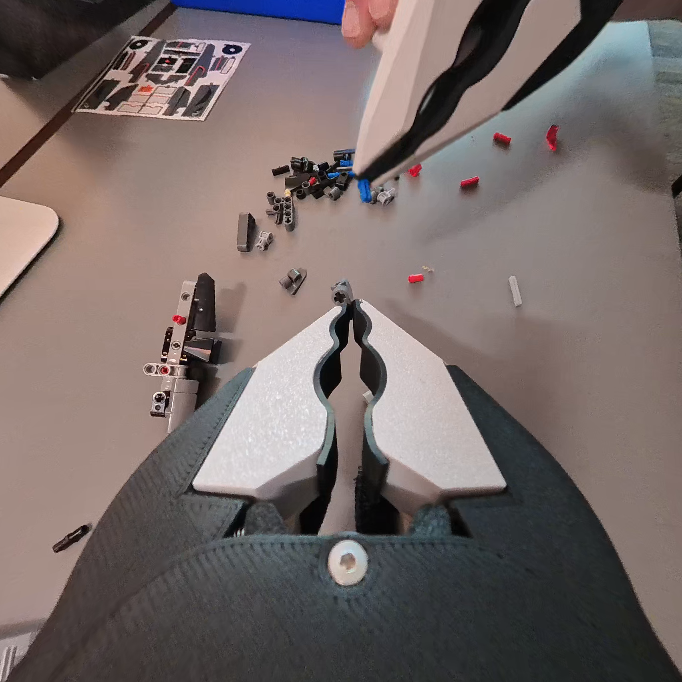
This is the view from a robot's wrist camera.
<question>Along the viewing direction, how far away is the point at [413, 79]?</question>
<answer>0.12 metres.</answer>
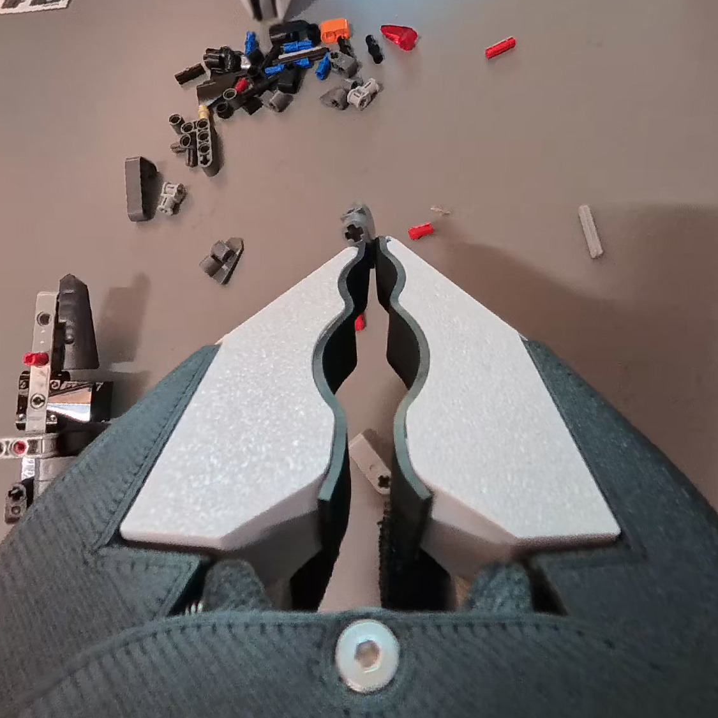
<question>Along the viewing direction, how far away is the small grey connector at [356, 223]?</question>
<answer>0.14 metres.</answer>
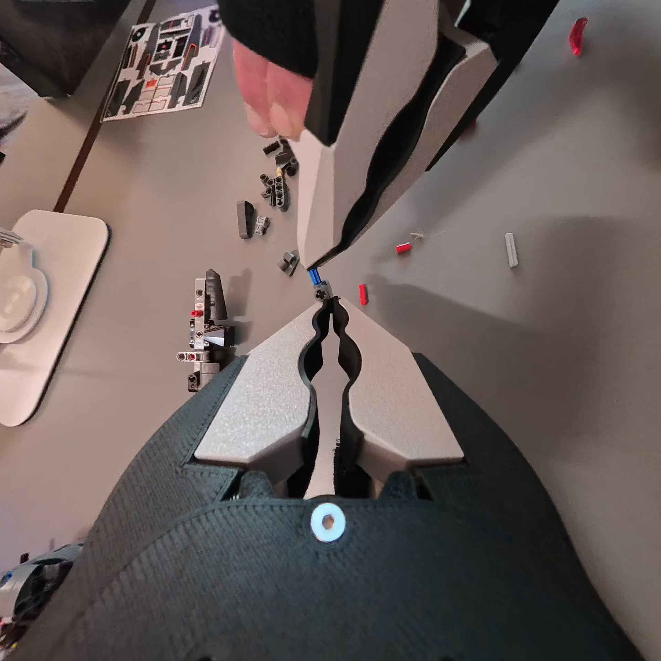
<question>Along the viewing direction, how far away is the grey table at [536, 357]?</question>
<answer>0.17 metres.</answer>
